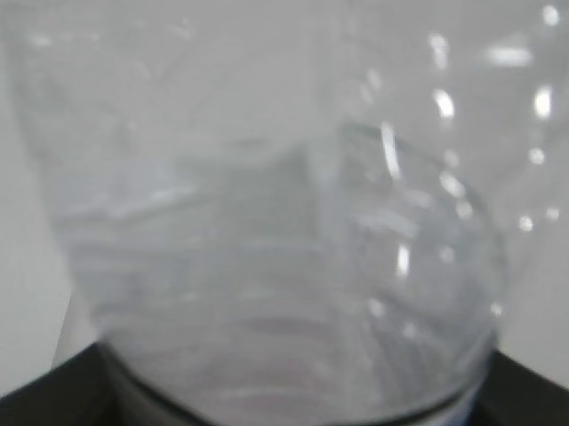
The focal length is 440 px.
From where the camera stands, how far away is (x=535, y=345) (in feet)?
1.121

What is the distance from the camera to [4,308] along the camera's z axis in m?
0.361

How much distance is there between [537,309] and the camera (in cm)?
34.9

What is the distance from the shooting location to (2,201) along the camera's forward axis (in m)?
0.379

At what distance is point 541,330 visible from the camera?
0.346 m
